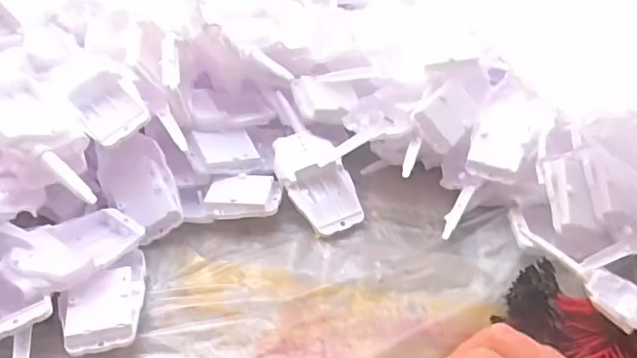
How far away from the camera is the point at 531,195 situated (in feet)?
1.641

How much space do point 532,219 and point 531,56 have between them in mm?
154

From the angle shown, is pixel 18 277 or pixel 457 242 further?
pixel 457 242

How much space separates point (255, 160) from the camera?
1.788 ft

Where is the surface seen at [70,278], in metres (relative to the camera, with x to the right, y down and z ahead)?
(-0.183, 0.074, 0.407)

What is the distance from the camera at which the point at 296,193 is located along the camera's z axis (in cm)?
51.7

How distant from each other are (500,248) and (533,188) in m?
0.063

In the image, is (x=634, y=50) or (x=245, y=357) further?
(x=634, y=50)

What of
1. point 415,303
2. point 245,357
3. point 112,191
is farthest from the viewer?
point 112,191

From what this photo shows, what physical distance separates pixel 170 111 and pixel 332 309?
237 millimetres

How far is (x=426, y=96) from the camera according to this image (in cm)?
52.4

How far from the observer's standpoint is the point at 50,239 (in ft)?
1.408

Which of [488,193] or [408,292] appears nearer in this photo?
[408,292]

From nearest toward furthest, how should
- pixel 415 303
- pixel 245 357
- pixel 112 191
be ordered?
pixel 245 357
pixel 415 303
pixel 112 191

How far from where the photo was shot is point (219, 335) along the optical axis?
42.5cm

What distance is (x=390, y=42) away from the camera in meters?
0.551

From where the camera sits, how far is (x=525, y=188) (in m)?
0.502

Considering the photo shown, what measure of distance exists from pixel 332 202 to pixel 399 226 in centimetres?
6.7

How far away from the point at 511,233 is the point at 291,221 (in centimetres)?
20.1

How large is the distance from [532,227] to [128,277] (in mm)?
348

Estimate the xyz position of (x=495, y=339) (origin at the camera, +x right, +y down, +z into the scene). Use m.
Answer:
(0.081, 0.073, 0.251)

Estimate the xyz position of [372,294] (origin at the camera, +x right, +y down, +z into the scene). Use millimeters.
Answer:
(45, 96, 457)

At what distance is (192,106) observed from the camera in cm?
53.5
